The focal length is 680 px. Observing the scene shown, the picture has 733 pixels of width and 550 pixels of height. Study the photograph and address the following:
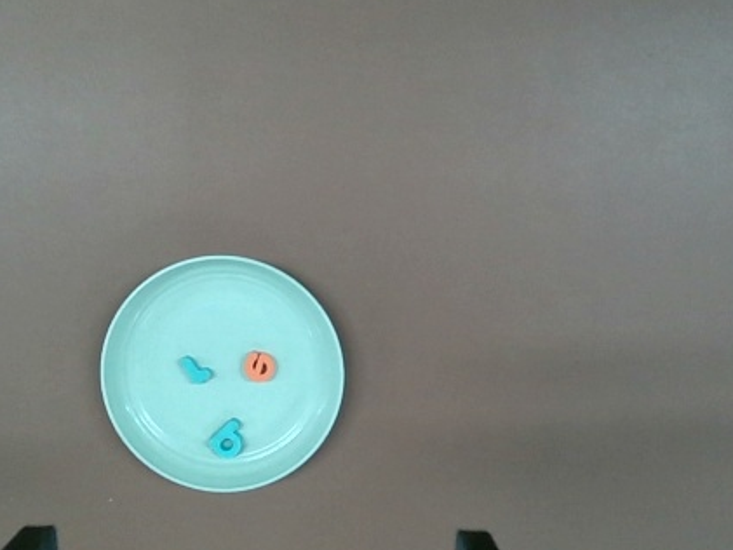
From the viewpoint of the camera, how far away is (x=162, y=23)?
1.745 feet

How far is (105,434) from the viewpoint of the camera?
56.0 centimetres

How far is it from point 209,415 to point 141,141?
0.769ft

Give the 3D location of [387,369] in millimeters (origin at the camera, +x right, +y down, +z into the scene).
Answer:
(17, 81, 576)

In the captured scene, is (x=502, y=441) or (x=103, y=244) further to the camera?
(x=502, y=441)

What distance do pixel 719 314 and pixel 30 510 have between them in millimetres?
621

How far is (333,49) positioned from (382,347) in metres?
0.247

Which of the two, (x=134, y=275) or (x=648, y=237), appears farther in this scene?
(x=648, y=237)

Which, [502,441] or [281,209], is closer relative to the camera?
[281,209]

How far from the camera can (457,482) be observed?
0.591m

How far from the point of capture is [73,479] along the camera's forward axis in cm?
56.2

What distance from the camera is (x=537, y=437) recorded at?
0.594 metres

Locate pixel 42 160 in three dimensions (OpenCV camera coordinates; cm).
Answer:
(-26.6, -9.4, 53.3)

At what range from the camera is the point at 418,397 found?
0.581m

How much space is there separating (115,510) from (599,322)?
45.0 cm

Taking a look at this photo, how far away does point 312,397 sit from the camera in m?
0.561

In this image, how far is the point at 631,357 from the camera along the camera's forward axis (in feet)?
1.948

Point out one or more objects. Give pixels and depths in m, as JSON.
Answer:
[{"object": "green plate", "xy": [268, 307], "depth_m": 0.555}]
